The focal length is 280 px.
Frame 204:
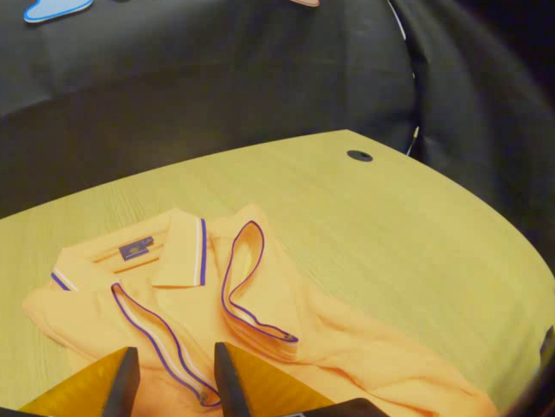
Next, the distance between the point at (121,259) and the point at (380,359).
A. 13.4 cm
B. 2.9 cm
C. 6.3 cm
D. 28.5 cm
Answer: D. 28.5 cm
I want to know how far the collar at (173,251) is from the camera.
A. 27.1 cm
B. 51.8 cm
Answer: A. 27.1 cm
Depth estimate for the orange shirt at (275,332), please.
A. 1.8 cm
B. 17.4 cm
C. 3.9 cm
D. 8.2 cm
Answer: B. 17.4 cm
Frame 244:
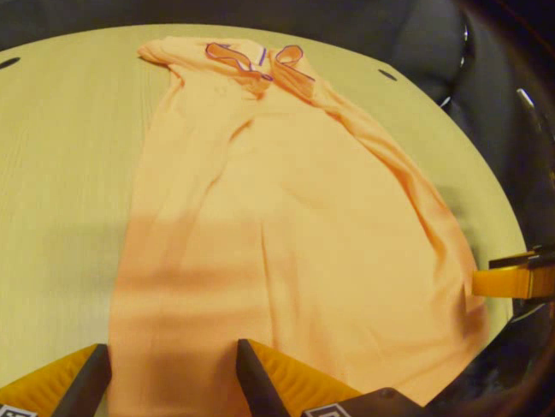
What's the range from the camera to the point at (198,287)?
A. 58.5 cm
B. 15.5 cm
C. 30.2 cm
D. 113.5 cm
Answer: B. 15.5 cm
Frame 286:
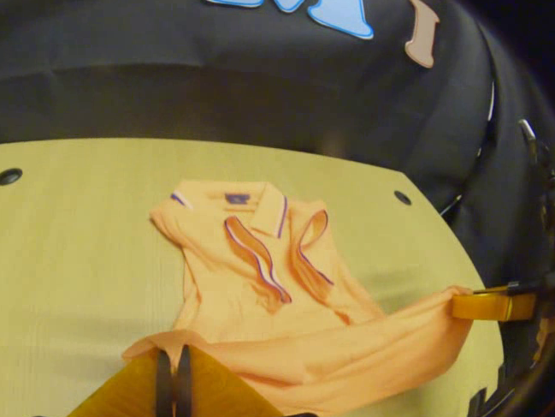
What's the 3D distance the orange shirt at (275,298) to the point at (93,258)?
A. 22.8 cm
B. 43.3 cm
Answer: A. 22.8 cm
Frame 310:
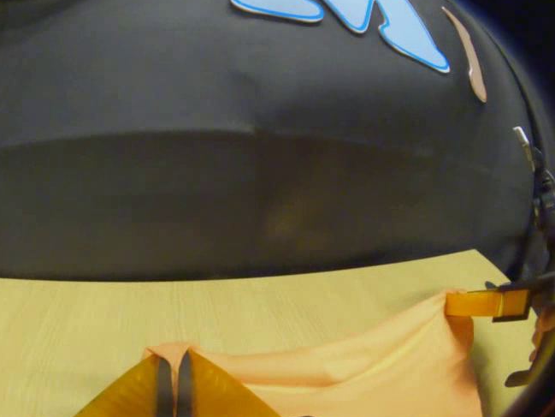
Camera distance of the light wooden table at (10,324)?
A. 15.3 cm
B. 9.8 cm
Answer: A. 15.3 cm
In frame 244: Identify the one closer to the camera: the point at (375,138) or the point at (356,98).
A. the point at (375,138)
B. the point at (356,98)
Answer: A. the point at (375,138)
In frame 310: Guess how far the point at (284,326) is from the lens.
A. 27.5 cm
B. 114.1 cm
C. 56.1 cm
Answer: A. 27.5 cm
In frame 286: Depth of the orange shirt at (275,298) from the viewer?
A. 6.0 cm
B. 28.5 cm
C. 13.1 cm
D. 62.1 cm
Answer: B. 28.5 cm
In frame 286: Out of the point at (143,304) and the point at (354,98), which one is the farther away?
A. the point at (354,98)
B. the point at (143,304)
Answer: A. the point at (354,98)
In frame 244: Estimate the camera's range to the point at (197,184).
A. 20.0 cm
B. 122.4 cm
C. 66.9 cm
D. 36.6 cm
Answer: A. 20.0 cm
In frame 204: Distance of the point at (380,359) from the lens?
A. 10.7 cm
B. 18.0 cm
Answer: B. 18.0 cm
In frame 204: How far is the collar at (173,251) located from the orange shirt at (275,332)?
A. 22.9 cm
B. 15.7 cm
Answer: B. 15.7 cm
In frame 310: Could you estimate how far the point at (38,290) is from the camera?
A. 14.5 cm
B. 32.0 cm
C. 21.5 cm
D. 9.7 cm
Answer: C. 21.5 cm
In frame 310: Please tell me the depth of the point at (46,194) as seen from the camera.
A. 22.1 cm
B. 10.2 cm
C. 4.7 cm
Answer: A. 22.1 cm
